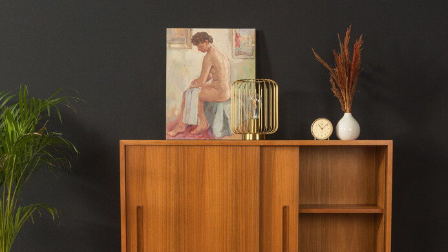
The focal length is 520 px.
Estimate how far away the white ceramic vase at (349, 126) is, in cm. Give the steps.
Edge pixels: (347, 112), (347, 140)
Actual size ≈ 17.3 cm
Size in the image = 140 - 112 = 28 px
Depth = focal length × actual size / size in the image = 520 × 17.3 / 28 = 321.3 cm
